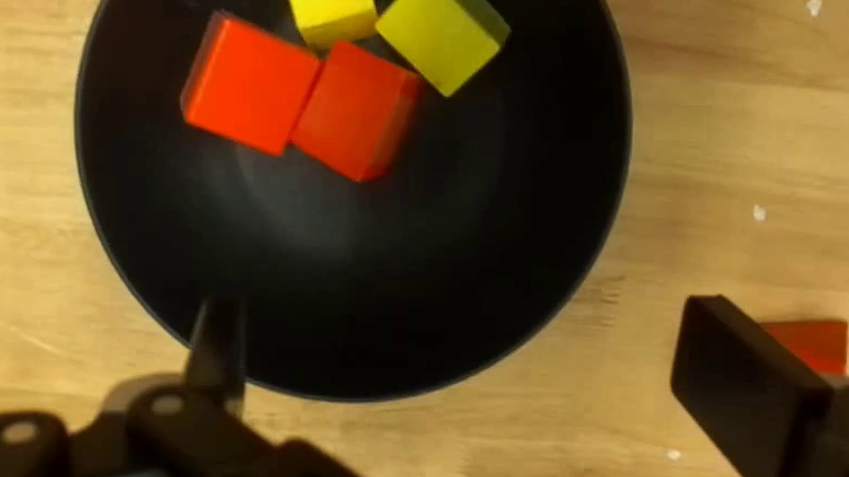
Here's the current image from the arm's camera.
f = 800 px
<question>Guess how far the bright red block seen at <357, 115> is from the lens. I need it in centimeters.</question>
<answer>It's about 27.6 centimeters away.</answer>
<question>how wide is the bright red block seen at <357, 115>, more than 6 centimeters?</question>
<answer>no</answer>
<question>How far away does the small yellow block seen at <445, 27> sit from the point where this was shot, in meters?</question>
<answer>Approximately 0.271 meters.</answer>
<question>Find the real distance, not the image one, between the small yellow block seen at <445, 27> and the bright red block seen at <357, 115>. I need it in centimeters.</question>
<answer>About 4.1 centimeters.</answer>
